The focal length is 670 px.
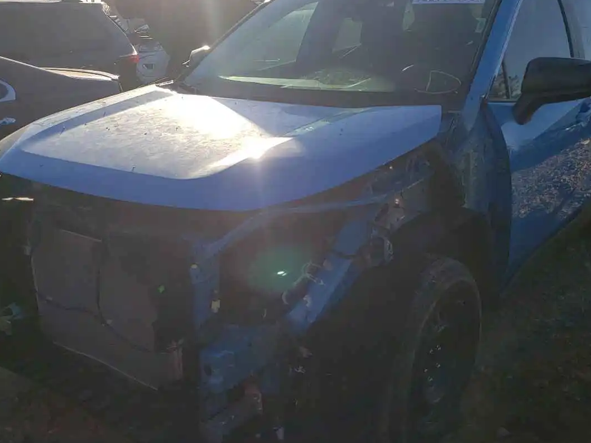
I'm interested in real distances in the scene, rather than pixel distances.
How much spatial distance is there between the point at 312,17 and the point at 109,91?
186 centimetres

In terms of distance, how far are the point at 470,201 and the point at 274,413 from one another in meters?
1.24

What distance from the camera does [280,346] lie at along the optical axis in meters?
2.02

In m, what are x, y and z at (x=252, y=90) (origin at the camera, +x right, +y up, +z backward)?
(-0.21, 0.64, -3.26)

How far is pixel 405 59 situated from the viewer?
3.19 m

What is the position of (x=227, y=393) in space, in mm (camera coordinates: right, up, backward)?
(-203, -509, -1998)

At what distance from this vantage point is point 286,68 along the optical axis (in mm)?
3515

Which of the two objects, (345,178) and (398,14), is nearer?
(345,178)

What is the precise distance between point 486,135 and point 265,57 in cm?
138

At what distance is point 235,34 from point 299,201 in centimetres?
202

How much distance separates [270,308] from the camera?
2.09m

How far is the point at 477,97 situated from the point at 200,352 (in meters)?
1.63

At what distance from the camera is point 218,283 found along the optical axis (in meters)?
2.09

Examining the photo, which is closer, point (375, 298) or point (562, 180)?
point (375, 298)

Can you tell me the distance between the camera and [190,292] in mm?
2056

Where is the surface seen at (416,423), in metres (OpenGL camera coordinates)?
(0.45, -0.76, -2.55)

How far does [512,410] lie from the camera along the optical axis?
9.95ft

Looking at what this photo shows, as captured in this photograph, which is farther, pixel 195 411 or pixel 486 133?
pixel 486 133

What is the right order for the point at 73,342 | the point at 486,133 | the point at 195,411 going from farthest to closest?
the point at 486,133, the point at 73,342, the point at 195,411

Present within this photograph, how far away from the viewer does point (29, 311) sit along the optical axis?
2.57m

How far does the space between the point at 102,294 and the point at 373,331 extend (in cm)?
93

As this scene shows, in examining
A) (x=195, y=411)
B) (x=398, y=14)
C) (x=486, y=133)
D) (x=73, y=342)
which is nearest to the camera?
(x=195, y=411)

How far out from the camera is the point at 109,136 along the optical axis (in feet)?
8.47
